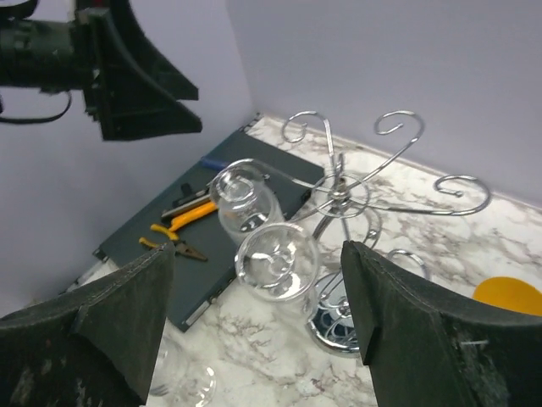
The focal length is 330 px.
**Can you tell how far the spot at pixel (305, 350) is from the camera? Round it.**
55 cm.

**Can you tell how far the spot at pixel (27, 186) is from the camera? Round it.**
62 cm.

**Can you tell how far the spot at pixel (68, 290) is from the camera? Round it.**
74 cm.

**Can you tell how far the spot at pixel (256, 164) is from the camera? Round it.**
78 cm.

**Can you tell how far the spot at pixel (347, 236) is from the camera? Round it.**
65 cm.

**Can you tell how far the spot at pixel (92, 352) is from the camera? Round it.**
8 cm.

